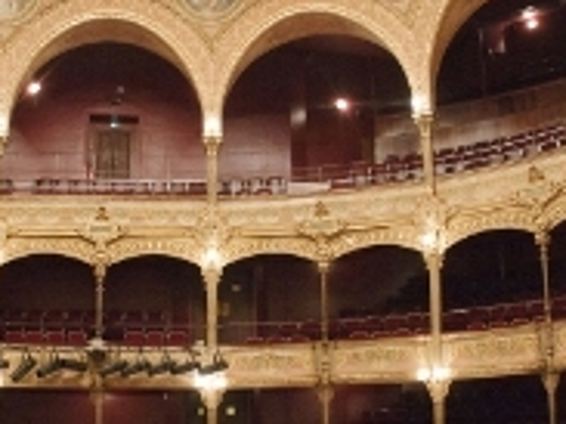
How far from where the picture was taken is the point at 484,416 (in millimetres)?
19775

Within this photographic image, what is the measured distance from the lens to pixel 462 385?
818 inches

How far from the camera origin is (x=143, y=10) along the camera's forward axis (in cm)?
2006

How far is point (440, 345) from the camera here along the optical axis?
58.9ft

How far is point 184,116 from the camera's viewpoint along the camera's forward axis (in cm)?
2337

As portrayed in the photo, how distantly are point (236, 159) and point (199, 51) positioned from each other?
3593 mm

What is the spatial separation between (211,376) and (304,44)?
8.65 m

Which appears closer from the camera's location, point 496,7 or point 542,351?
point 542,351

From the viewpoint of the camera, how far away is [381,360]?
18.5 metres

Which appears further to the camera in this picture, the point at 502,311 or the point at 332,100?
the point at 332,100

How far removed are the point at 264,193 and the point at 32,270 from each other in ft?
18.0

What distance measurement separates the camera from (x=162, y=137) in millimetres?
23236

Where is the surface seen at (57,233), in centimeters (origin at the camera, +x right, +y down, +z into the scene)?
(-411, 39, 1959)

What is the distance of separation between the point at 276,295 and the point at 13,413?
228 inches

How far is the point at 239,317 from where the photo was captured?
22.2 meters

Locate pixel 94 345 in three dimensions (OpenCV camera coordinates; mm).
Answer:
(-3134, 2206, 17861)

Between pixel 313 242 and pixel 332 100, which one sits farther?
pixel 332 100

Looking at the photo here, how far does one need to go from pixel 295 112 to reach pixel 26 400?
813 cm

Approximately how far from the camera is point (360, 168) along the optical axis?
22566mm

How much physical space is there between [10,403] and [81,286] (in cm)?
276

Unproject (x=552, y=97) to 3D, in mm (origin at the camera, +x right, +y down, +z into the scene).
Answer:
(5341, -2273, 21586)
